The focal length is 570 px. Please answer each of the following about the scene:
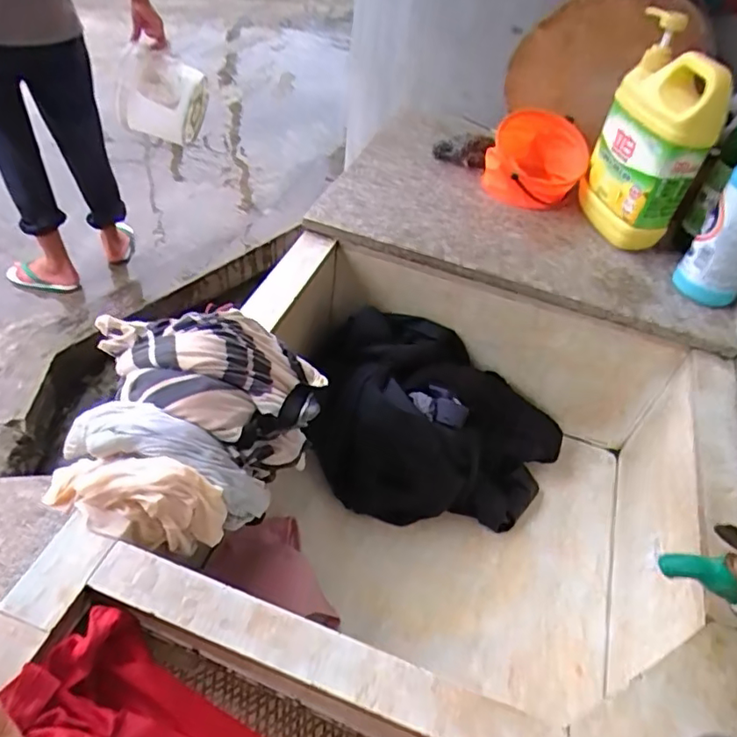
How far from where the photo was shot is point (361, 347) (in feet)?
2.428

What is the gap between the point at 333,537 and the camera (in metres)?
0.687

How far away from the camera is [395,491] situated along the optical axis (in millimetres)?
681

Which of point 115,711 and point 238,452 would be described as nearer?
point 115,711

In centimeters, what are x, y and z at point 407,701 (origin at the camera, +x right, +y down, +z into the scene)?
(2.6, 22.5, 38.5)

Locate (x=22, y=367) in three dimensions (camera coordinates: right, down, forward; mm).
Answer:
(-978, -4, 1608)

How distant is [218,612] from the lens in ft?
1.345

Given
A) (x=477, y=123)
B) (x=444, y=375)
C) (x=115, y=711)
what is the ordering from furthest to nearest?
(x=477, y=123) > (x=444, y=375) > (x=115, y=711)

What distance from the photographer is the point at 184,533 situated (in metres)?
0.454

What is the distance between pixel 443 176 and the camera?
854mm

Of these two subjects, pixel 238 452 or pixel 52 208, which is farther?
pixel 52 208

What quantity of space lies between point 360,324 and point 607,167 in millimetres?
431

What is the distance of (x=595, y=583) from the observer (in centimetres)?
70.1

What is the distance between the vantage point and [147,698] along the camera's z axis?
1.284 ft

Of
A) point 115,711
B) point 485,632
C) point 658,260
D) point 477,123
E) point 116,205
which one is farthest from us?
point 116,205

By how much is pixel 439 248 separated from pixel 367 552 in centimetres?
38.8

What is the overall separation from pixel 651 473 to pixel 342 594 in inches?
17.89

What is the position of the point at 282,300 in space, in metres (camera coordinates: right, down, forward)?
(-0.115, -0.091, 0.759)

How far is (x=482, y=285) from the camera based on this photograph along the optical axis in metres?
0.710

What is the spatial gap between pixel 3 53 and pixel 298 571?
5.230 ft

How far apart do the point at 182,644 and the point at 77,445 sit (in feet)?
0.623

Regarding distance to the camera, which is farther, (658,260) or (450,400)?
(658,260)

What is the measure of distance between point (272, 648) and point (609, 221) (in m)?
0.688
